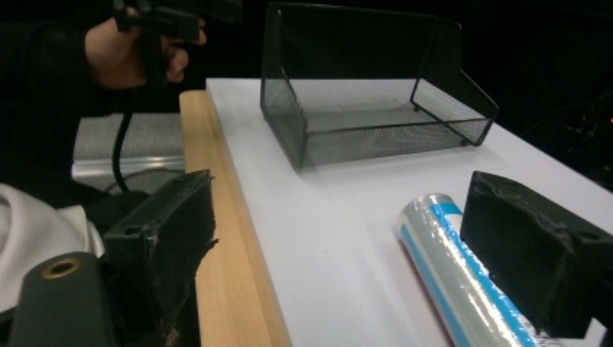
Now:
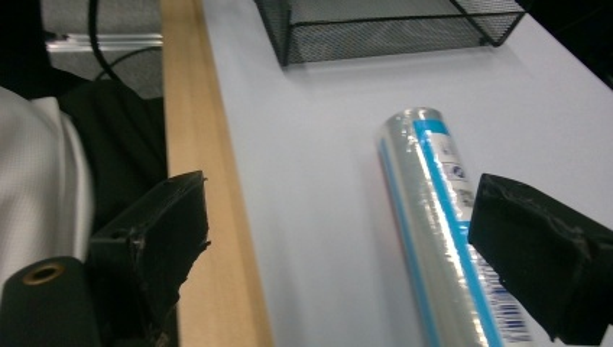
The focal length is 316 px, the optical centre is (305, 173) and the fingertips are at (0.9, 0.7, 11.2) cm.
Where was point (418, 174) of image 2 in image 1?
[445, 253]
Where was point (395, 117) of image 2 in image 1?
[410, 205]
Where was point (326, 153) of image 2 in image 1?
[349, 245]
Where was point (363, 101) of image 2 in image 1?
[373, 196]
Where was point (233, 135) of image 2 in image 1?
[259, 230]
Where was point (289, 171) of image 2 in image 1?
[317, 263]
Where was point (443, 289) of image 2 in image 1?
out of view
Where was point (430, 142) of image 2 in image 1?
[449, 222]
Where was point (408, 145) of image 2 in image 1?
[429, 227]
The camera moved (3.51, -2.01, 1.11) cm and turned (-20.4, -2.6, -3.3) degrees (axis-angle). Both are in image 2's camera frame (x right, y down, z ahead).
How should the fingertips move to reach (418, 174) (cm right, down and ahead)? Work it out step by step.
Same point in image 1: (445, 253)
Lens distortion: small
With the camera's turn undone = (445, 253) rotated by (20.4, 2.6, 3.3) degrees = (457, 147)
Disparity in x = 457 − 418 = 39 px
Pixels from centre = 457 − 305 = 152 px
Depth = (focal length × move right − pixels from centre × move ahead) / disparity = (316 × 3.51 − 152 × 1.11) / 39 = (1109.16 − 168.72) / 39 = 940.44 / 39 = 24.1 cm
Right of the camera = (x − centre x) × depth / focal length = (418 − 305) × 24.1 / 316 = 8.6 cm
Down from the camera = (y − centre y) × depth / focal length = (174 − 173) × 24.1 / 316 = 0.1 cm
Offset = (right, down, depth) − fingertips = (8.6, 0.1, 24.1) − (0.9, 0.7, 11.2) = (7.7, -0.6, 12.9) cm
Is that point where the fingertips would close? no
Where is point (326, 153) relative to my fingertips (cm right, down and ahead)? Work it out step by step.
Same point in image 1: (349, 245)
Lens distortion: small
With the camera's turn undone = (349, 245) rotated by (20.4, 2.6, 3.3) degrees = (362, 134)
Disparity in x = 362 − 326 = 36 px
Pixels from centre = 362 − 305 = 57 px
Depth = (focal length × move right − pixels from centre × move ahead) / disparity = (316 × 3.51 − 57 × 1.11) / 36 = (1109.16 − 63.27) / 36 = 1045.89 / 36 = 29.1 cm
Right of the camera = (x − centre x) × depth / focal length = (326 − 305) × 29.1 / 316 = 1.9 cm
Down from the camera = (y − centre y) × depth / focal length = (153 − 173) × 29.1 / 316 = -1.8 cm
Offset = (right, down, depth) − fingertips = (1.9, -1.8, 29.1) − (0.9, 0.7, 11.2) = (1.0, -2.5, 17.9) cm
Is that point where the fingertips would close? no
